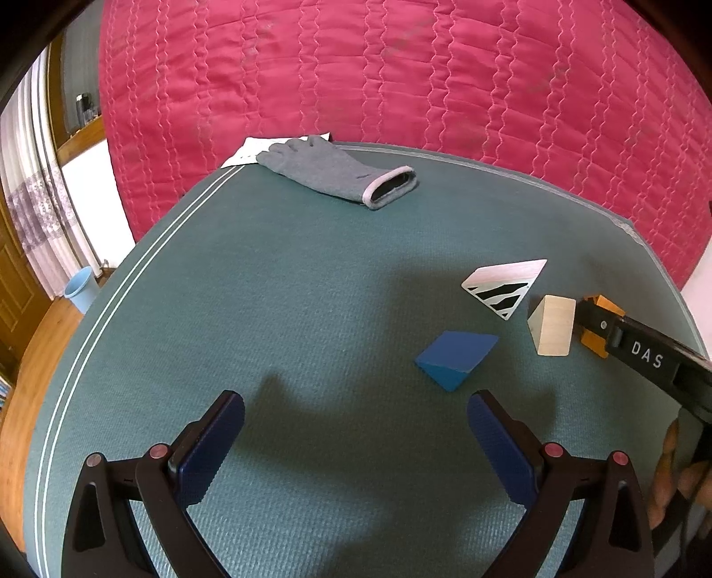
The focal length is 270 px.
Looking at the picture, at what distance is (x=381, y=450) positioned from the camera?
11.5cm

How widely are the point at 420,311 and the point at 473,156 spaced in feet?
1.185

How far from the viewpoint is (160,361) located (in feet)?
0.443

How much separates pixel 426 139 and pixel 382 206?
232 millimetres

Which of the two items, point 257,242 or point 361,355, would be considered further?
point 257,242

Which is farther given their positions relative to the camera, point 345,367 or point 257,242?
point 257,242

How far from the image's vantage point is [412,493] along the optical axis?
0.102 meters

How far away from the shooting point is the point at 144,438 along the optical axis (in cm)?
10.4

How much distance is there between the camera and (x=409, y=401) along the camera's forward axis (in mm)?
130

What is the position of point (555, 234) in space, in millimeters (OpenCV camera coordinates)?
(227, -90, 246)

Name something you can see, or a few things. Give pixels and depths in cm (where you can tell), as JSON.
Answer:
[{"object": "grey glove", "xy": [338, 171], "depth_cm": 25.8}, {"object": "white paper", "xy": [247, 149], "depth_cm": 34.7}, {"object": "blue bin", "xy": [82, 289]}, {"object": "pale wedge", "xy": [552, 325], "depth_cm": 14.7}, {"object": "striped wedge", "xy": [505, 285], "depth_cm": 15.1}, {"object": "blue wedge", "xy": [454, 358], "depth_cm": 12.9}]

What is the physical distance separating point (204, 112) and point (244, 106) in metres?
0.087

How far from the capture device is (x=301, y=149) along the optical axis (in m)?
0.289

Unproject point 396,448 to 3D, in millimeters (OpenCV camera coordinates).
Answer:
(18, 63, 116)

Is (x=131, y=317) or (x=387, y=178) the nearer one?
(x=131, y=317)

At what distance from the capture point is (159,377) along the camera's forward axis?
12.9 centimetres

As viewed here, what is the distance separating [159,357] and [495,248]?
26.9cm

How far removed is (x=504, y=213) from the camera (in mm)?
261
